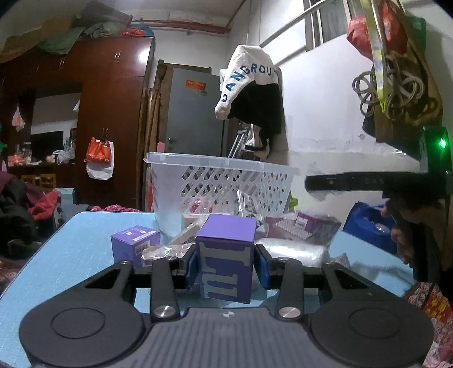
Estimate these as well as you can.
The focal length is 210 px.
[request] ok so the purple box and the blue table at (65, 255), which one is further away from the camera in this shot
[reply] The blue table
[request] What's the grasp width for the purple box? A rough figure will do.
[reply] 3 cm
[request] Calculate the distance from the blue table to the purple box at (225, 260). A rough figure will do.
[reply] 23 cm
